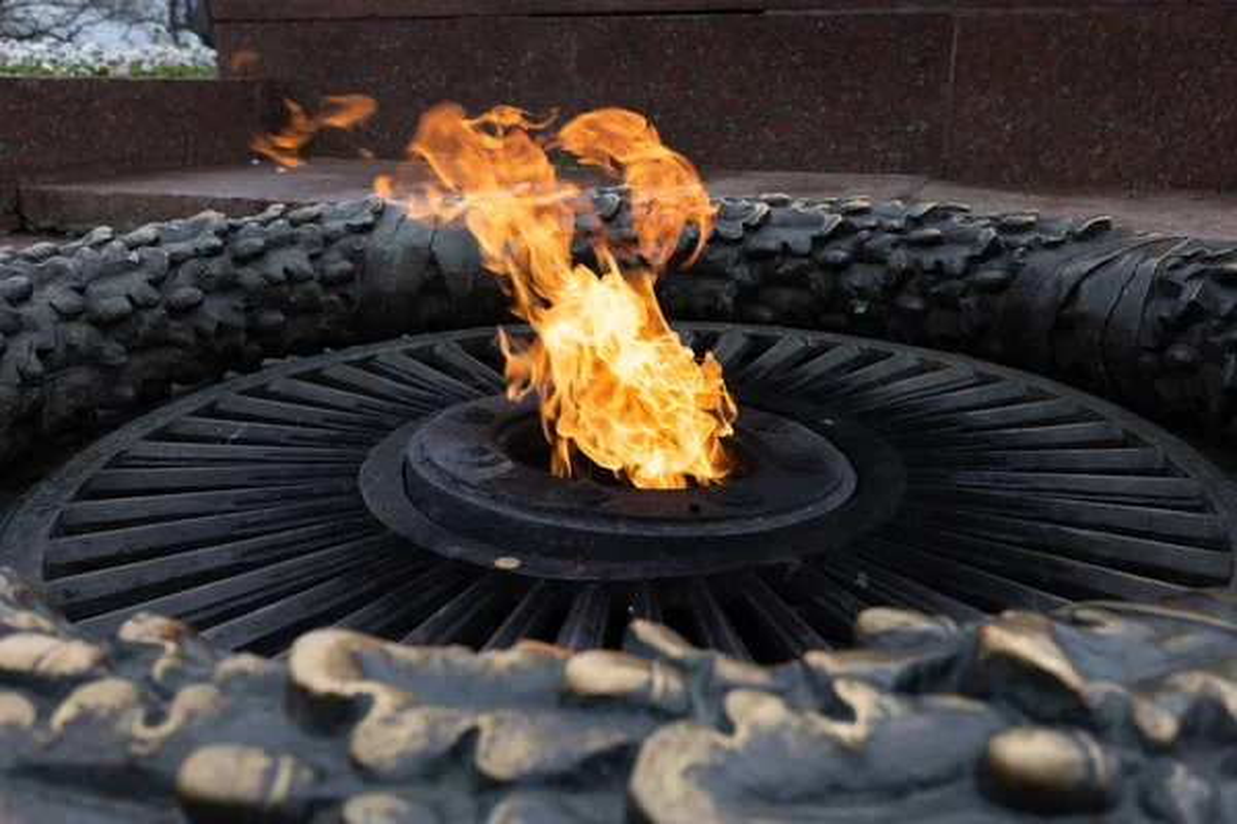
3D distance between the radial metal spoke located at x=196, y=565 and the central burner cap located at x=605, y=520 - 0.4 metres.
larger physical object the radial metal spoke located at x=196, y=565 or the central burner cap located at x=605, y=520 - The central burner cap.
